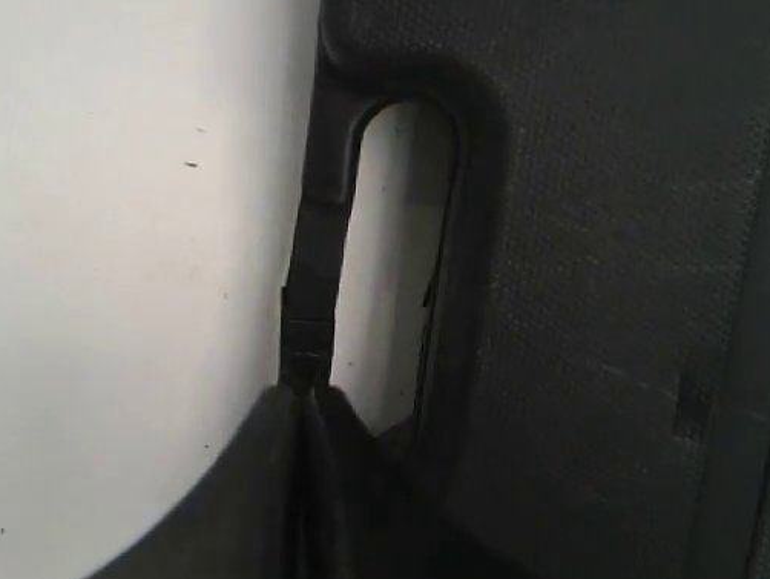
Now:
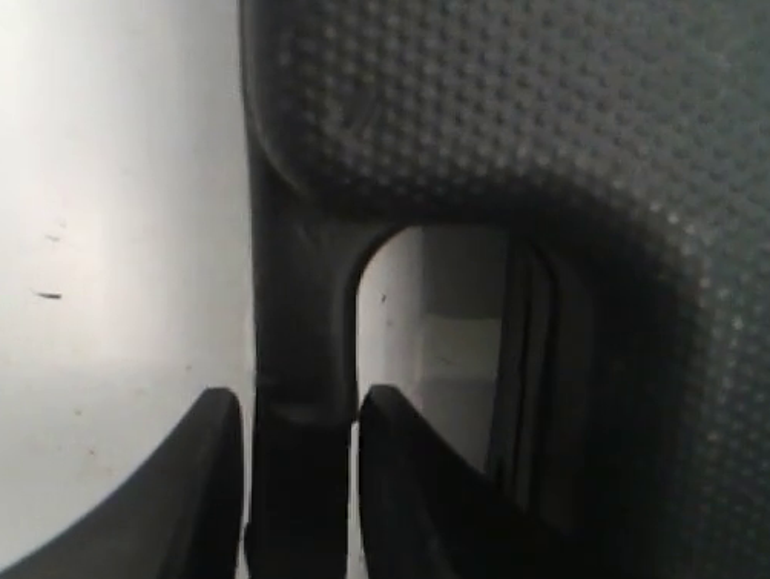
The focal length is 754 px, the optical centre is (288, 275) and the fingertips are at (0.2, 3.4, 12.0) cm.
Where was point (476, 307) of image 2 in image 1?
[433, 196]
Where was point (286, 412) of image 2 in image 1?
[311, 191]
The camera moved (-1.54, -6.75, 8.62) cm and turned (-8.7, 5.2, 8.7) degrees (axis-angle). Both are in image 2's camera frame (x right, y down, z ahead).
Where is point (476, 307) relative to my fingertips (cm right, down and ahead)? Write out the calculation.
In image 1: (433, 196)
Lens distortion: small
With the camera's turn undone = (433, 196) rotated by (8.7, -5.2, -8.7) degrees = (344, 63)
Disparity in y = 63 - 307 = -244 px
Pixels from centre = 63 - 275 = -212 px
Depth = (focal length * move down - pixels from centre * move ahead) / disparity = (754 * (-6.75) - (-212) * 8.62) / (-244) = (-5089.5 - (-1827.44)) / (-244) = -3262.06 / (-244) = 13.4 cm
Right of the camera = (x - centre x) * depth / focal length = (476 - 288) * 13.4 / 754 = 3.3 cm
Down from the camera = (y - centre y) * depth / focal length = (307 - 275) * 13.4 / 754 = 0.6 cm
From the fingertips = (right, down, depth) - fingertips = (3.3, 0.6, 13.4) - (0.2, 3.4, 12.0) = (3.1, -2.8, 1.4) cm
Would closing now pinch that exact spot? no
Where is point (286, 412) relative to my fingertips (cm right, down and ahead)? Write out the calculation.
In image 1: (311, 191)
Lens distortion: small
With the camera's turn undone = (311, 191) rotated by (8.7, -5.2, -8.7) degrees = (220, 75)
Disparity in y = 75 - 412 = -337 px
Pixels from centre = 75 - 275 = -200 px
Depth = (focal length * move down - pixels from centre * move ahead) / disparity = (754 * (-6.75) - (-200) * 8.62) / (-337) = (-5089.5 - (-1724)) / (-337) = -3365.5 / (-337) = 10.0 cm
Right of the camera = (x - centre x) * depth / focal length = (286 - 288) * 10.0 / 754 = 0.0 cm
Down from the camera = (y - centre y) * depth / focal length = (412 - 275) * 10.0 / 754 = 1.8 cm
From the fingertips = (right, down, depth) - fingertips = (0.0, 1.8, 10.0) - (0.2, 3.4, 12.0) = (-0.2, -1.6, -2.0) cm
Would closing now pinch that exact spot? no
